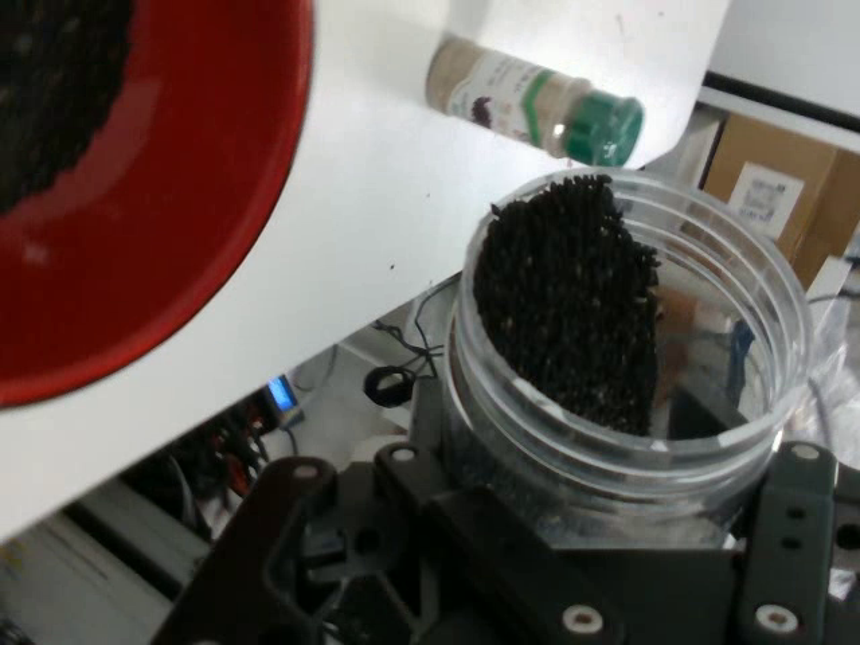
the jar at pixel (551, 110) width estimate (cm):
3.4
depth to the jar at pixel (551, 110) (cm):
37.7
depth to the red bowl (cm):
24.4
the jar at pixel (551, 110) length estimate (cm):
10.6
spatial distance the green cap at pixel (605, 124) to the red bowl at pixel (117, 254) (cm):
22.2
